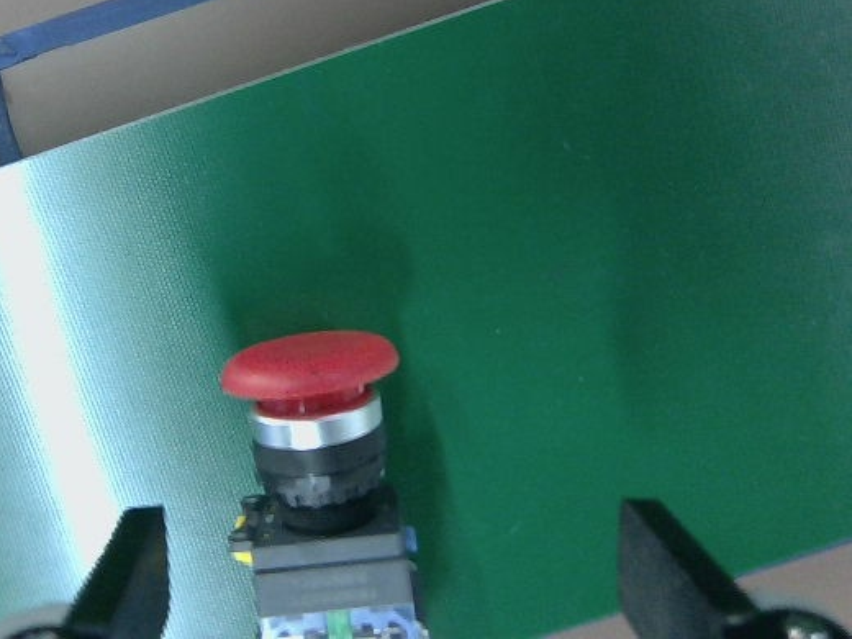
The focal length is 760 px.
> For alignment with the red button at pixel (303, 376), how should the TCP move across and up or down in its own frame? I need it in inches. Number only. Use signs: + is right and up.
-0.7, 1.2
